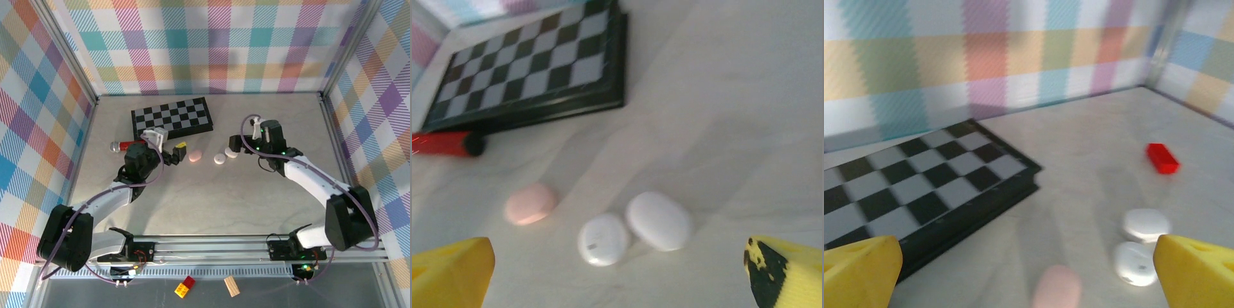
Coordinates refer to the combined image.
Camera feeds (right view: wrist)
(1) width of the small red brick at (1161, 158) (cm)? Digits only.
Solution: 3.9
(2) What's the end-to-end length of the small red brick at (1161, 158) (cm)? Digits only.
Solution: 6.7
